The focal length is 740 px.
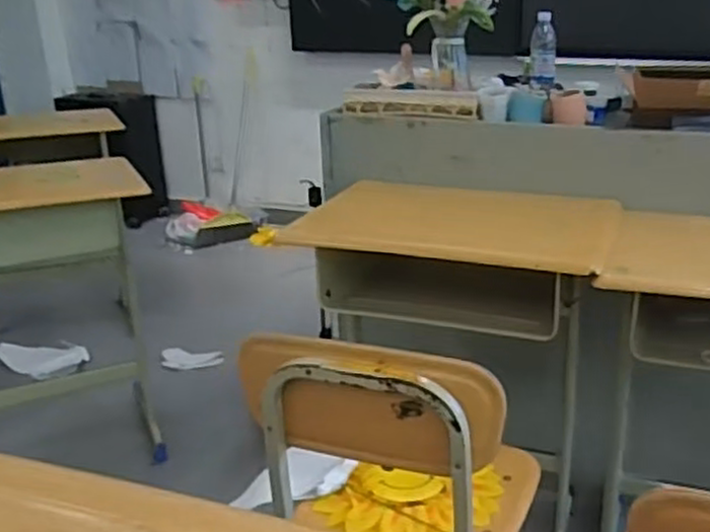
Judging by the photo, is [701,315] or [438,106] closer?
[701,315]

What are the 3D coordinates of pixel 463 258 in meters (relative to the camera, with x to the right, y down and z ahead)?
(0.192, -0.013, 1.297)

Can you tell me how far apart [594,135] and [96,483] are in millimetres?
1169

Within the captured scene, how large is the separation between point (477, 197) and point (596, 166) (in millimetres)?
276

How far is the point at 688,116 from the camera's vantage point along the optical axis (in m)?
1.66

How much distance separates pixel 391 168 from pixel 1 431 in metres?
1.26

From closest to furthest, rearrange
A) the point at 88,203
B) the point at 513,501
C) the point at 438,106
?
the point at 513,501 → the point at 438,106 → the point at 88,203

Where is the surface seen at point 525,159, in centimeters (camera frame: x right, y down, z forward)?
(36.5, -22.7, 155.4)

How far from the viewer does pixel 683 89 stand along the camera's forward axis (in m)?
1.45

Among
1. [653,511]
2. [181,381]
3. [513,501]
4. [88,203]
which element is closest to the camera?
[653,511]

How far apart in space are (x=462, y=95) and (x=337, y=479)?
888 millimetres

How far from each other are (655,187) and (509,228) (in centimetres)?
36.0

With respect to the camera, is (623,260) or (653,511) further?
(623,260)

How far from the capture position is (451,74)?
1739 mm

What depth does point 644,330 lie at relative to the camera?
139.2 cm

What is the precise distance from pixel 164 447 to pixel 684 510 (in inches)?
66.37

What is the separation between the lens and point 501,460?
122.7 centimetres

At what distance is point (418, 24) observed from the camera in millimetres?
1699

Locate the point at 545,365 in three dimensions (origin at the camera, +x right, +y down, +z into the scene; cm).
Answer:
(44.6, 23.2, 169.7)

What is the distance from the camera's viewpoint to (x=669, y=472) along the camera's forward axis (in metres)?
1.58

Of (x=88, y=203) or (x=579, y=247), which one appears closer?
(x=579, y=247)

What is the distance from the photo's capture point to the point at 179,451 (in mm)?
2052

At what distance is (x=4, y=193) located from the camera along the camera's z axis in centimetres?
191.2
